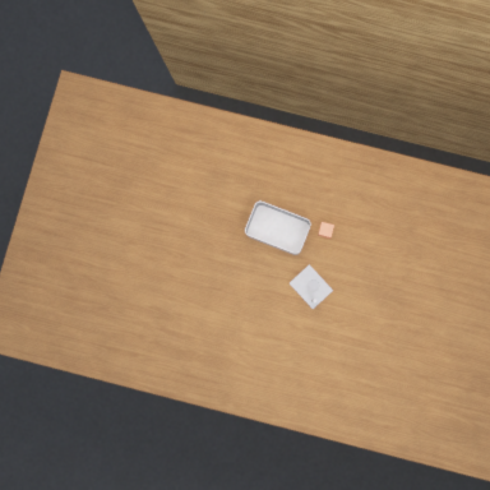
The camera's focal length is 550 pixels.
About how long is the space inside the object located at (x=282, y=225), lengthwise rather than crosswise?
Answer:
11.5 centimetres
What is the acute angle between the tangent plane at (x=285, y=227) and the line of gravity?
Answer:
90°
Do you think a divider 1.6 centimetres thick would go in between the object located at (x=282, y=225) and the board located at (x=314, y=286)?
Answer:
yep
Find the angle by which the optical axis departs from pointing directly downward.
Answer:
7°
